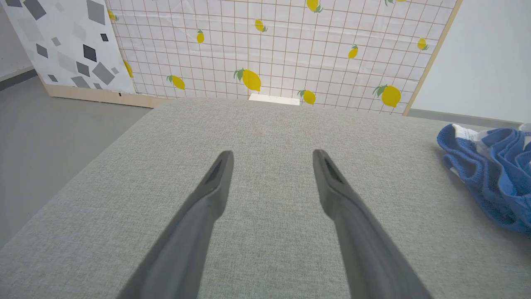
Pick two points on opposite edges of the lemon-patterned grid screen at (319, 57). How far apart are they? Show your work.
True span ≈ 129.1 cm
Endpoints: (122, 57), (434, 57)
Span in the image = 434 - 122 = 312 px
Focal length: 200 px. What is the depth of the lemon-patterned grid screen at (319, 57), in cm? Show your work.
Depth = focal length · true span / span in the image = 200 · 129.1 / 312 = 82.8 cm
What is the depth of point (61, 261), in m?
0.16
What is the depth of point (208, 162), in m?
0.26
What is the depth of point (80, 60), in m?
0.94
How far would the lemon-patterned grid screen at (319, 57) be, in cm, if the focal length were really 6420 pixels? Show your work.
Depth = focal length · true span / span in the image = 6420 · 129.1 / 312 = 2656.5 cm
